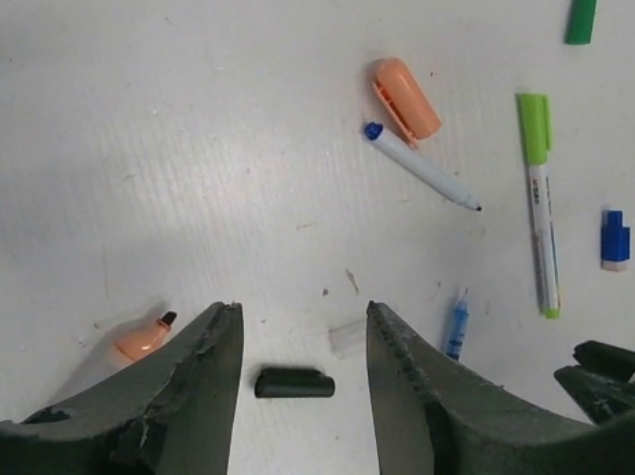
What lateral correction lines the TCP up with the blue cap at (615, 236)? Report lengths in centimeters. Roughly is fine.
20 centimeters to the right or so.
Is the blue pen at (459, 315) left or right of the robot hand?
Right, as far as I can tell.
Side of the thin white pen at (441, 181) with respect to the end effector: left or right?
Pretty sure it's right.
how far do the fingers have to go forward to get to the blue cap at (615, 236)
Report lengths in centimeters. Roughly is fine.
15 centimeters more.
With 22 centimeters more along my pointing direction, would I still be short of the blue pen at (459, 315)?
no
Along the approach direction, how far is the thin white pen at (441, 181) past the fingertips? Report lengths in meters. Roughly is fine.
Estimated 0.13 meters.
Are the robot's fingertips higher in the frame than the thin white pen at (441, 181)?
No.
